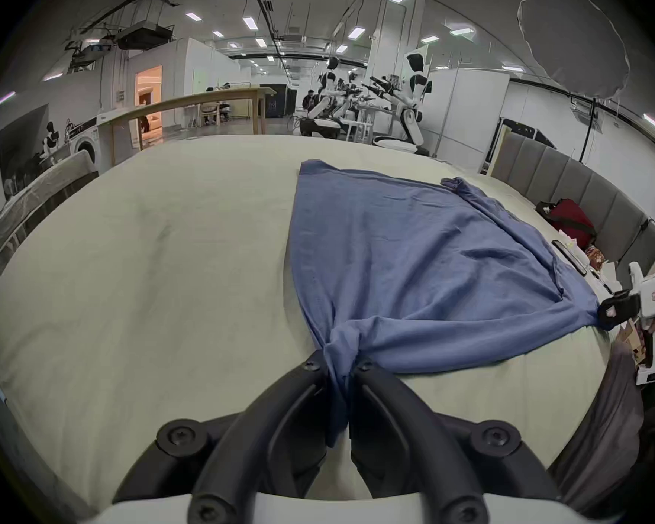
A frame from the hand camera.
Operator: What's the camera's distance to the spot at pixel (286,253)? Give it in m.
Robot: 0.207 m
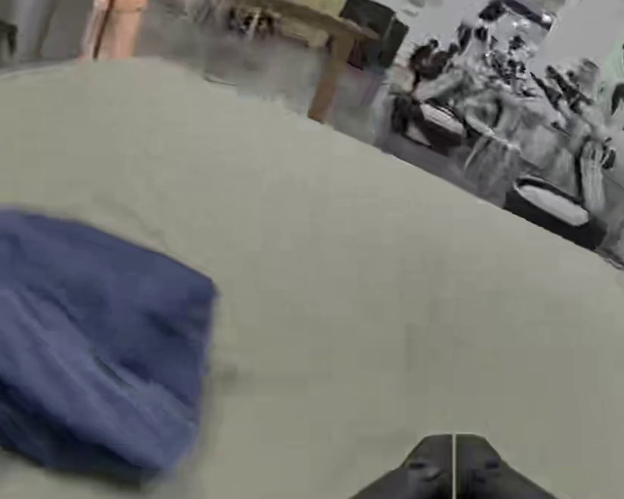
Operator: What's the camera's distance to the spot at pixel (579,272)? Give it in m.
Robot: 0.828 m
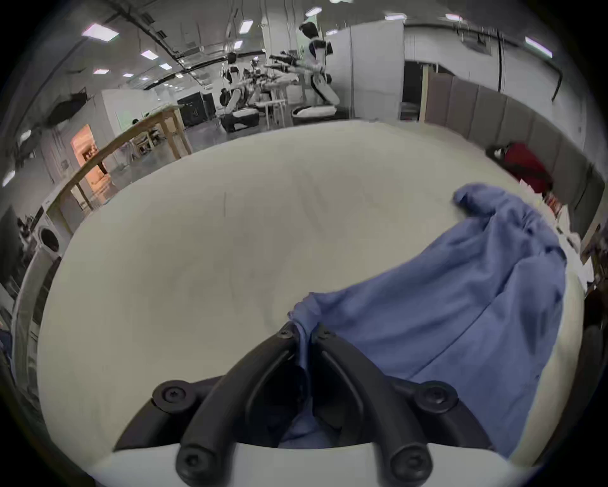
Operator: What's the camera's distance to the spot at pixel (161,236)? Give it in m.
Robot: 0.264 m
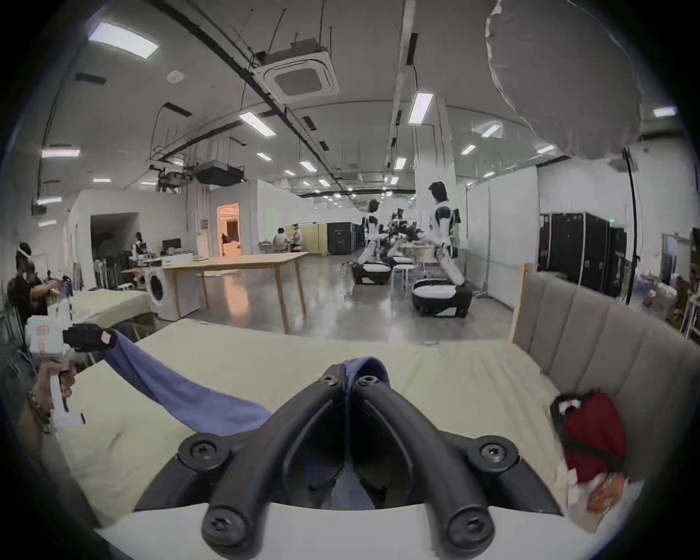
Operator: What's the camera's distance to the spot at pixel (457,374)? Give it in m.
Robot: 0.631 m
